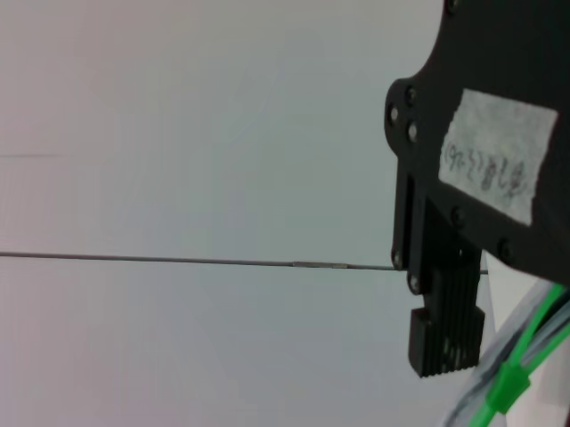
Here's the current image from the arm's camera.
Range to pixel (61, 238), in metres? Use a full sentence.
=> From the lens, pixel (61, 238) is about 0.422 m away.
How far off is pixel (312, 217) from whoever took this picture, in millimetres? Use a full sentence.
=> Along the camera's viewing axis, pixel (312, 217) is 433 mm out.
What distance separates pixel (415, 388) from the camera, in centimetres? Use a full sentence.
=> Looking through the camera, pixel (415, 388) is about 40.6 cm away.
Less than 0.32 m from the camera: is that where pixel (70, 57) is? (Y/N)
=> N
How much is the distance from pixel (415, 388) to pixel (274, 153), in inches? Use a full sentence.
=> The 3D distance between pixel (415, 388) and pixel (274, 153) comes to 8.3 in.
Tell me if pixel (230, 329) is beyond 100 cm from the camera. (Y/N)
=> N
